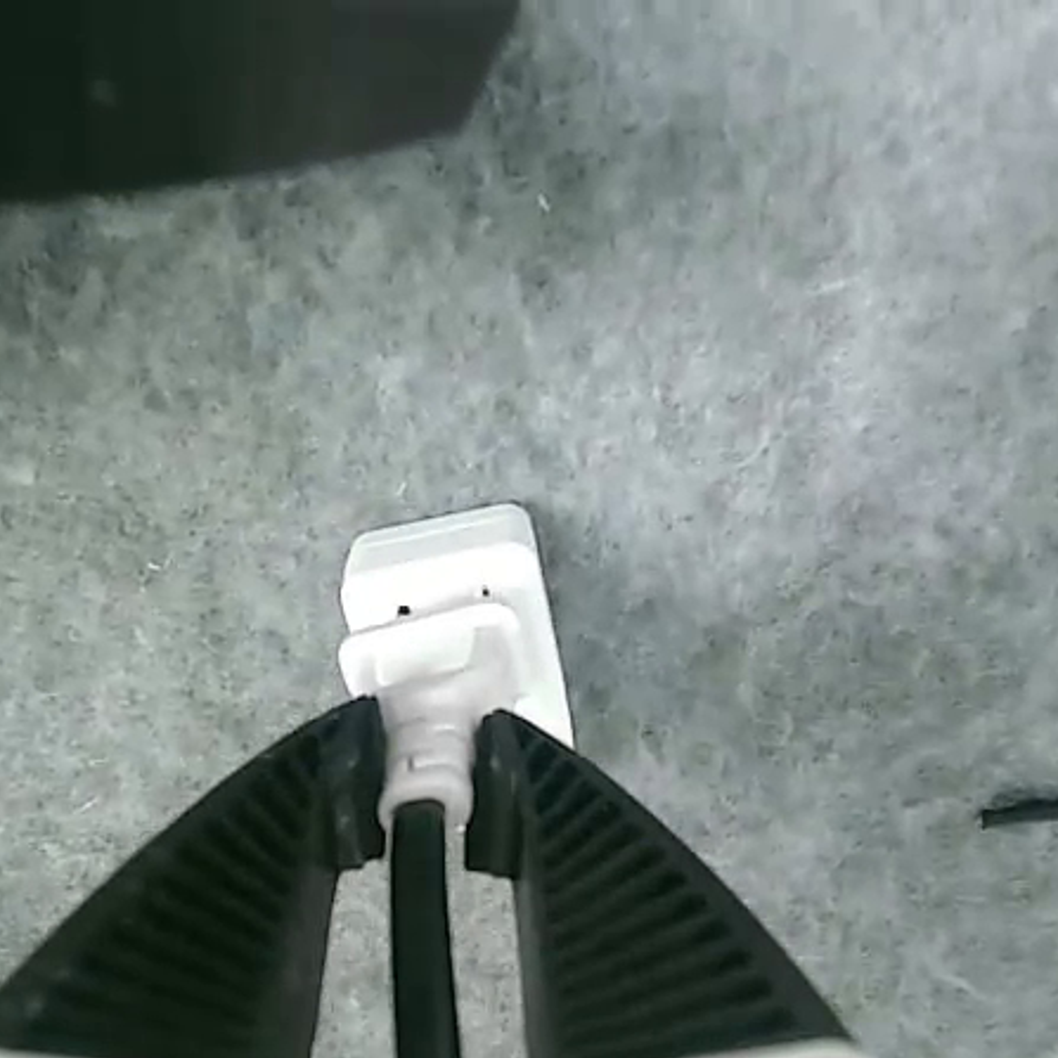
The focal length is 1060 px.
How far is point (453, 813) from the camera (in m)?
0.122
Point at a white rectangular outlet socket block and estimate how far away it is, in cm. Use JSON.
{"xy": [413, 578], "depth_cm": 15.2}
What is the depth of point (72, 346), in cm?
15.9
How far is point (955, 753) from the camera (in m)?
0.192
